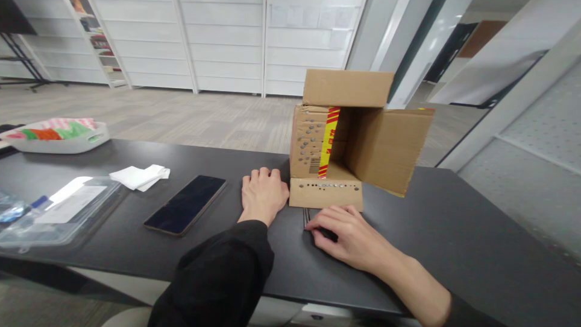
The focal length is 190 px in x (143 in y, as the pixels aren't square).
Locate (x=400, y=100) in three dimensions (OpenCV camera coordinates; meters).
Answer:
(1.806, -1.389, 3.159)

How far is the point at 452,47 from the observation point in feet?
18.466

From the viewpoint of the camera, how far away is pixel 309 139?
14.78 inches

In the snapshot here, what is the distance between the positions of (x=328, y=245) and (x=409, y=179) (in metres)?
0.200

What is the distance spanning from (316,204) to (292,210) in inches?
1.99

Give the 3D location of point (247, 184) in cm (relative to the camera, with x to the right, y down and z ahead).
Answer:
(-9.3, 5.7, 40.4)

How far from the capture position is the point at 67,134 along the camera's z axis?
437 millimetres

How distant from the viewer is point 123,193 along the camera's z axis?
1.279ft

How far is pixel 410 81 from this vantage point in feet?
9.952

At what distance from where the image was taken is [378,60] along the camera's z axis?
2463mm

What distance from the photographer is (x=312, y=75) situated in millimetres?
303

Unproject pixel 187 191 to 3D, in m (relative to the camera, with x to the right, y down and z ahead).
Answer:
(-0.222, 0.078, 0.400)

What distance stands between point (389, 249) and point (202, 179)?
380 millimetres

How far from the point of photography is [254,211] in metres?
0.339

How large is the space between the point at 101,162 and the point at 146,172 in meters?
0.221

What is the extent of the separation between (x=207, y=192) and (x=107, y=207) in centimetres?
19.1

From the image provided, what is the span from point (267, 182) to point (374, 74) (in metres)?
0.317

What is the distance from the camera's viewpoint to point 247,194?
15.07 inches
